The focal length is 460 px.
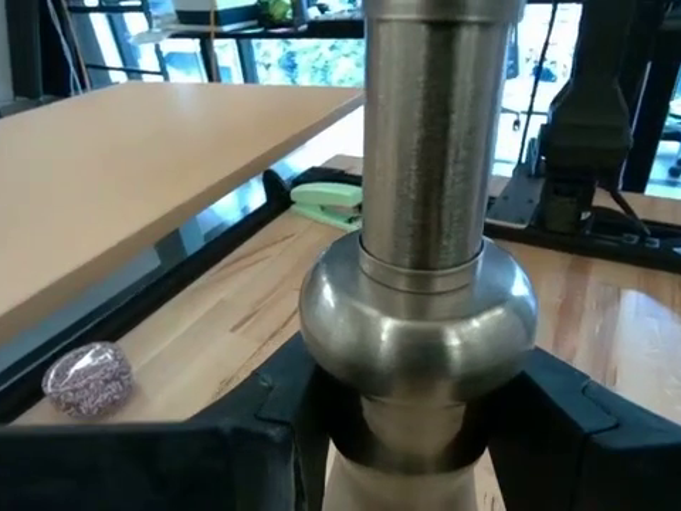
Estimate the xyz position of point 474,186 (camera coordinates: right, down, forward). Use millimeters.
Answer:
(19, -10, 64)

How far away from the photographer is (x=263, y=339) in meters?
0.487

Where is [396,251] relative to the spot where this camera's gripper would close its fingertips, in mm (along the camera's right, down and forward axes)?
(-4, -21, -41)

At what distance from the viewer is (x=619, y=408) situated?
0.063 m

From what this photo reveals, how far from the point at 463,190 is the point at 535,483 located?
1.83 inches

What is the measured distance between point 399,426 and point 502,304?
0.027 metres

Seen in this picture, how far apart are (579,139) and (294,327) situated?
349 millimetres

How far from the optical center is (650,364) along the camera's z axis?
40.8 centimetres

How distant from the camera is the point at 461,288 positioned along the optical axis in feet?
0.229

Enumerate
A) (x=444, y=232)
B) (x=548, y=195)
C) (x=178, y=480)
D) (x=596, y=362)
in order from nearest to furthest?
(x=178, y=480), (x=444, y=232), (x=596, y=362), (x=548, y=195)

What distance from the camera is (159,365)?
46.0 cm

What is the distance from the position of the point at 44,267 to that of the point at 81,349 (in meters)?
0.130

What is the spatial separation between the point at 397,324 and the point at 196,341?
1.507ft

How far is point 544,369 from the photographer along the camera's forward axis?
7.5 centimetres

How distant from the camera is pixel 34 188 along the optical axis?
696 mm

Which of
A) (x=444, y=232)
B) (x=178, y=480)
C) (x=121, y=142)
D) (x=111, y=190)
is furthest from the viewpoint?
(x=121, y=142)

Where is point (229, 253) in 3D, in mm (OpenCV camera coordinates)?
(-154, -3, 642)

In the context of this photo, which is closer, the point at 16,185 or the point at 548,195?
the point at 548,195

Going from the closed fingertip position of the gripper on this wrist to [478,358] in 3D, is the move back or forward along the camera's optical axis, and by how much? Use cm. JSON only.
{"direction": "back", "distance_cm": 4.3}

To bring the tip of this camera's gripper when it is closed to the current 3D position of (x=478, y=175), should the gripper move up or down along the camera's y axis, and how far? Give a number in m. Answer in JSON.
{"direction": "up", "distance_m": 0.031}

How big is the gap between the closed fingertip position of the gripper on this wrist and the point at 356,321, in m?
0.042

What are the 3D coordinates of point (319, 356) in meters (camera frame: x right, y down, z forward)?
(-0.003, 0.017, 0.075)

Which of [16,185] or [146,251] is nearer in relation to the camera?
[146,251]

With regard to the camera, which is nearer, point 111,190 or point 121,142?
point 111,190

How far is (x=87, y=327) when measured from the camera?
0.481 meters

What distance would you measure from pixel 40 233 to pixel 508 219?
560 millimetres

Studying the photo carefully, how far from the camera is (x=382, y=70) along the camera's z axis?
6.0cm
